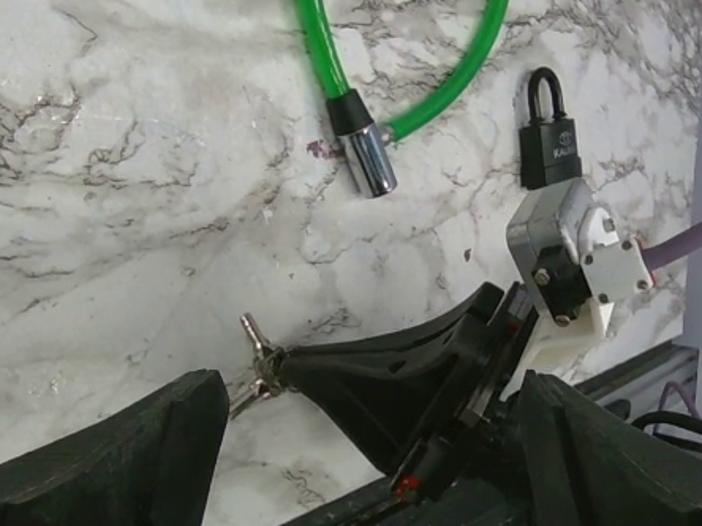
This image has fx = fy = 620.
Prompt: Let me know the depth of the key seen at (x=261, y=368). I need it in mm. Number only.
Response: 329

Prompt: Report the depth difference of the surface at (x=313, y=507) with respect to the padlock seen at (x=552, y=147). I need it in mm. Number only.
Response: -100

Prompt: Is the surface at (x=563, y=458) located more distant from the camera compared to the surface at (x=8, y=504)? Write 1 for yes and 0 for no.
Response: 1

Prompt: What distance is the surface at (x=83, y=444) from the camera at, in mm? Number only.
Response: 98

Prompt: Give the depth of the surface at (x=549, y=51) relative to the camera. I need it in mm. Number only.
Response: 489

